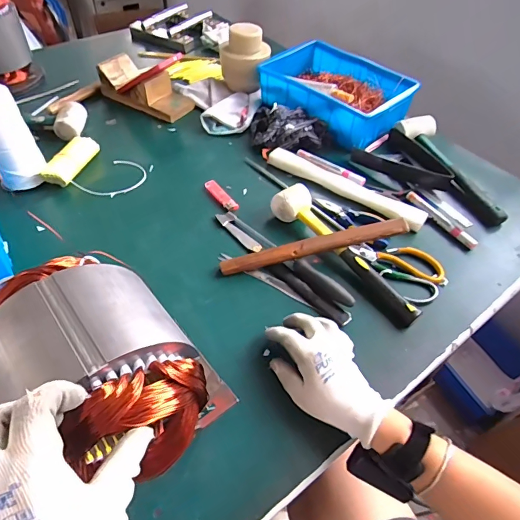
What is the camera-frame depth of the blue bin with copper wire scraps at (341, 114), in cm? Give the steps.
Edges: (262, 62), (398, 121)
Actual size across the view: about 31.8 cm
Apparent size = sqrt((398 - 262)^2 + (121 - 62)^2) = 148 px
Focal length: about 400 px
Depth = focal length * actual size / apparent size = 400 * 31.8 / 148 = 85.9 cm
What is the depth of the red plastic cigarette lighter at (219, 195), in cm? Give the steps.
Edges: (206, 181), (235, 211)
Actual size across the view: about 7.0 cm
Apparent size = sqrt((235 - 206)^2 + (211 - 181)^2) = 42 px
Depth = focal length * actual size / apparent size = 400 * 7.0 / 42 = 66.7 cm
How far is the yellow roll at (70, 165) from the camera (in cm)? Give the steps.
Edges: (91, 138), (49, 183)
Actual size across the view: about 10.9 cm
Apparent size = sqrt((91 - 49)^2 + (183 - 138)^2) = 62 px
Depth = focal length * actual size / apparent size = 400 * 10.9 / 62 = 70.3 cm
